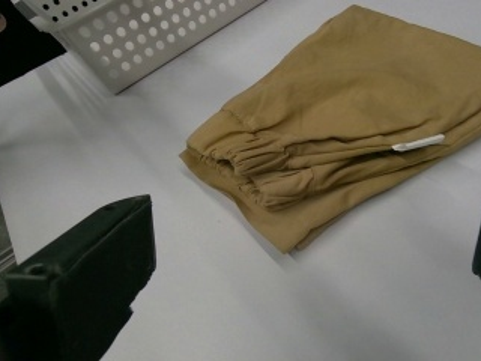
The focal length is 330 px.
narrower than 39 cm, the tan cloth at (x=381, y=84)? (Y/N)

Y.

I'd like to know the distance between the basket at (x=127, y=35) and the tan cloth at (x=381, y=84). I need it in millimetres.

The estimated distance from the tan cloth at (x=381, y=84) to the basket at (x=127, y=35) is 263 mm.

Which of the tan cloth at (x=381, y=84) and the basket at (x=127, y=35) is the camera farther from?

Comparing the basket at (x=127, y=35) and the tan cloth at (x=381, y=84), the more distant object is the basket.

